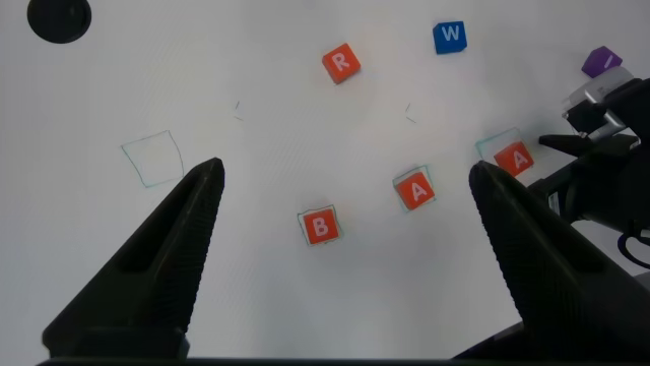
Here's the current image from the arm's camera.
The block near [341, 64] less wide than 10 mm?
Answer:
nope
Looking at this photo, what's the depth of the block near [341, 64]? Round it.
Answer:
roughly 34 cm
